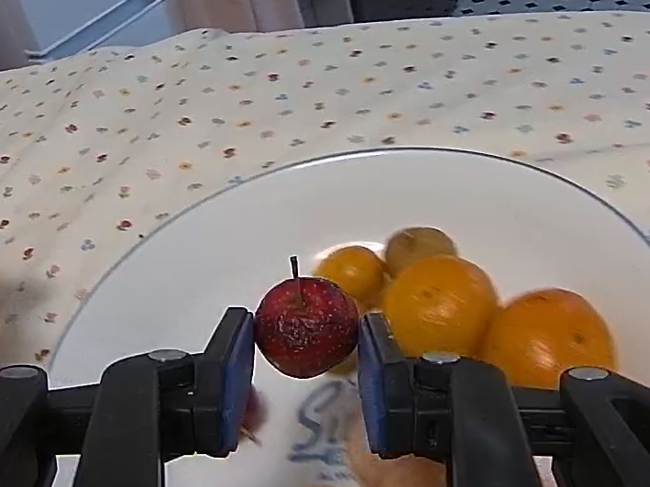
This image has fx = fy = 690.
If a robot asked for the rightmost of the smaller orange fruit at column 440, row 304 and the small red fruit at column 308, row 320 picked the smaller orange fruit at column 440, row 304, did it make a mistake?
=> no
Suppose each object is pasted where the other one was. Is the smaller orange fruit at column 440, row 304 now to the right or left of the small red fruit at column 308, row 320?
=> left
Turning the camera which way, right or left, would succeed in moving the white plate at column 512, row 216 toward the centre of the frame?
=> right
